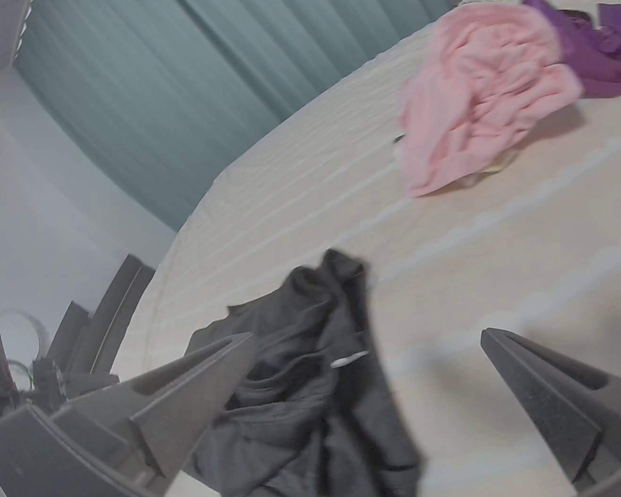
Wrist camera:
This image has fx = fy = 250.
1. What distance is pixel (444, 191) from the camera at?
roughly 210 millimetres
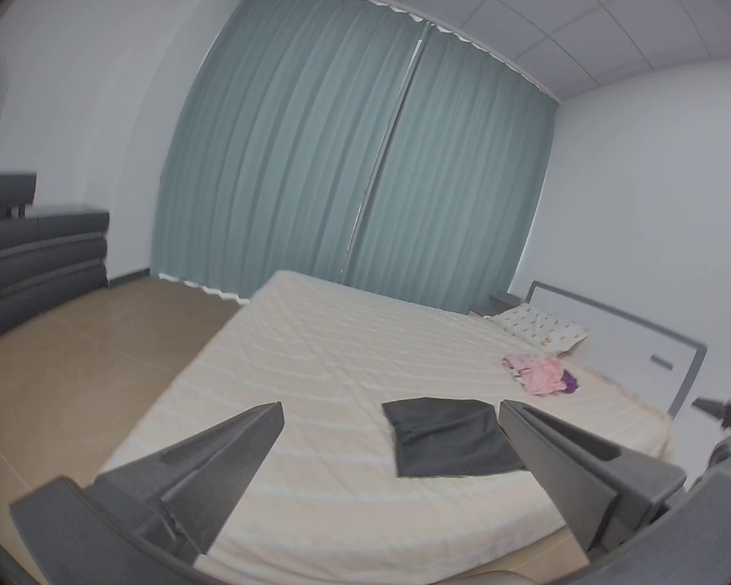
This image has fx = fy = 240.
2. What distance is pixel (378, 163) from the camera at?
roughly 1691 millimetres
